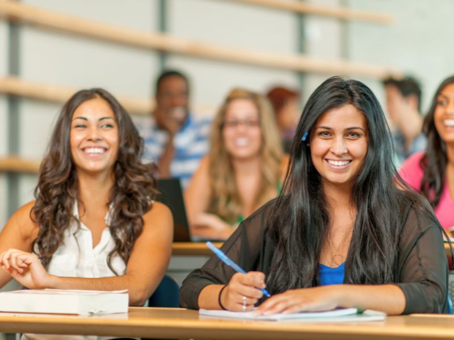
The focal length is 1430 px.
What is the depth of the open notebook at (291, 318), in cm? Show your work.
Opposite edges: (199, 314), (386, 315)
Physical size ~ 37.0 cm
Size in the image = sqrt((386 - 199)**2 + (315 - 314)**2) = 187 px
Distance from the camera = focal length * physical size / size in the image = 1430 * 37.0 / 187 = 282.9 cm
